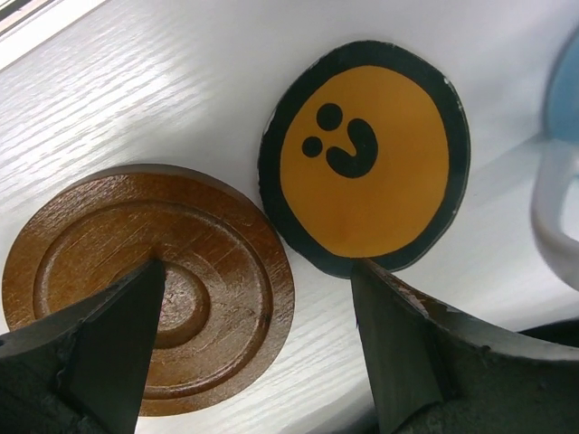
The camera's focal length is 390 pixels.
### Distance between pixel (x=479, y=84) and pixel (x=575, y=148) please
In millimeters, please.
49

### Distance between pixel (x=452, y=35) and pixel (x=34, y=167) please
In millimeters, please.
152

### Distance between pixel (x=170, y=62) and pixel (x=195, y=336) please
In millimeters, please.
102

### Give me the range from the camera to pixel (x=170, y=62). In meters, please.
0.125

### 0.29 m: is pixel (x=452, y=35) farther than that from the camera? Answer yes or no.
no

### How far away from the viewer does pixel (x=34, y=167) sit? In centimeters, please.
12.8

